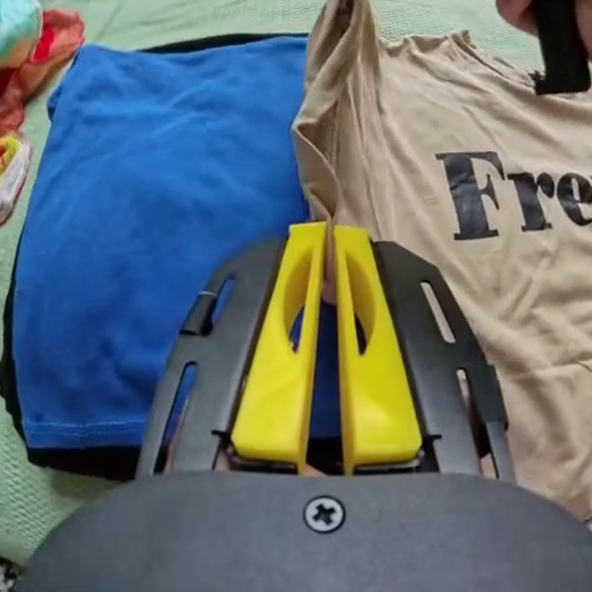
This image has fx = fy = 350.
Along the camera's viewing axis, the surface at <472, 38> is 14.0 in out.
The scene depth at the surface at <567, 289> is 10.9 in.
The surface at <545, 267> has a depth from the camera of 11.0 in.
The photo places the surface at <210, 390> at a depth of 3.0 in.
